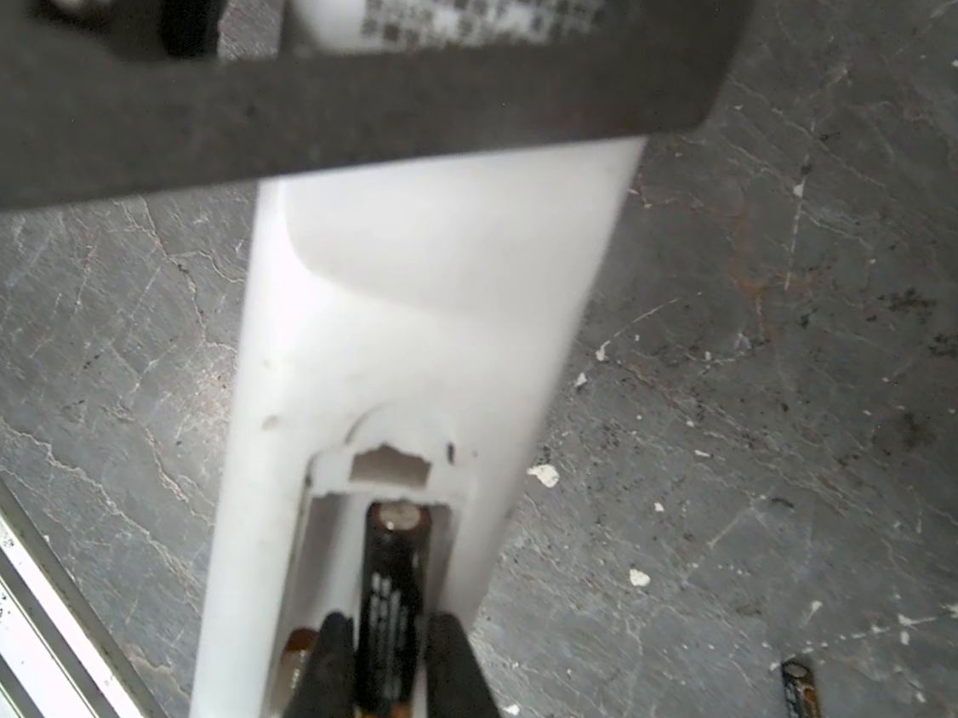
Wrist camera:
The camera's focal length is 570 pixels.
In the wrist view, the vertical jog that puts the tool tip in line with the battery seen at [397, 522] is 23 mm up.
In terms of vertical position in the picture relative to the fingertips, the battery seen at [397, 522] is further up.
